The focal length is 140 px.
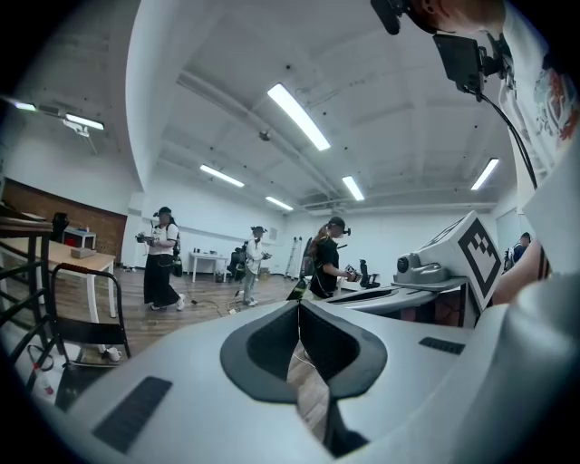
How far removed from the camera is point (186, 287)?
2.531 metres

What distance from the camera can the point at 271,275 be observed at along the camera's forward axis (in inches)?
244.05

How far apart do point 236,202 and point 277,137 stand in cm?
319.5

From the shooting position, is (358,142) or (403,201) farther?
(403,201)

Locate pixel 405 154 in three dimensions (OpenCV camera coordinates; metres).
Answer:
(2.663, -1.892, 2.502)

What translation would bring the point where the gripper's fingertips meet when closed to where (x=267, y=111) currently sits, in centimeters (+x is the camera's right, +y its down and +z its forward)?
(-50.9, -228.6, 190.8)

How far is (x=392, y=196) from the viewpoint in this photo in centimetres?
388.1

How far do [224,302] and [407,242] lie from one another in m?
5.121

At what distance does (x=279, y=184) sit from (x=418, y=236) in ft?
15.801

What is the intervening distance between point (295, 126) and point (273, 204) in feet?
12.274

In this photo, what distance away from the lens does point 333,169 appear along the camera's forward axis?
11.798 ft

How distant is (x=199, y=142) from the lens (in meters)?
2.663

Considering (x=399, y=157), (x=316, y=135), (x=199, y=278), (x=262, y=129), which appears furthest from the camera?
(x=199, y=278)

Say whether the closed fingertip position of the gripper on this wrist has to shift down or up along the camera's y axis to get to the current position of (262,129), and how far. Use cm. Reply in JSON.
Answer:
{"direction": "up", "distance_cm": 211.2}

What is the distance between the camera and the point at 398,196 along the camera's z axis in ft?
12.358

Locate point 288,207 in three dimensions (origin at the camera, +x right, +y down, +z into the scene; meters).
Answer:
(-0.231, -0.942, 4.947)

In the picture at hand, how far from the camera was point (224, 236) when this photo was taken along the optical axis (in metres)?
4.622

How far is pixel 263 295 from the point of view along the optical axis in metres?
3.177

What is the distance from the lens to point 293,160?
3.103m

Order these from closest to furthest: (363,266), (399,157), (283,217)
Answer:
(399,157), (363,266), (283,217)

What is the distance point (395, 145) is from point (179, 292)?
18.529 ft

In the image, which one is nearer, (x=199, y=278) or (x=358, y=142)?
(x=358, y=142)

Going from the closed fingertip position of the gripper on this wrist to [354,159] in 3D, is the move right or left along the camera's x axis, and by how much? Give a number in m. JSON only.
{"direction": "right", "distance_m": 1.513}

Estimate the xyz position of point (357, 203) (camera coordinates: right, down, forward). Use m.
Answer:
(2.203, -1.037, 4.537)

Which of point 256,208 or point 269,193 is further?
point 256,208

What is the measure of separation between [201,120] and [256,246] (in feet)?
9.505

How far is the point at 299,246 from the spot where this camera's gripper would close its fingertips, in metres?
5.929
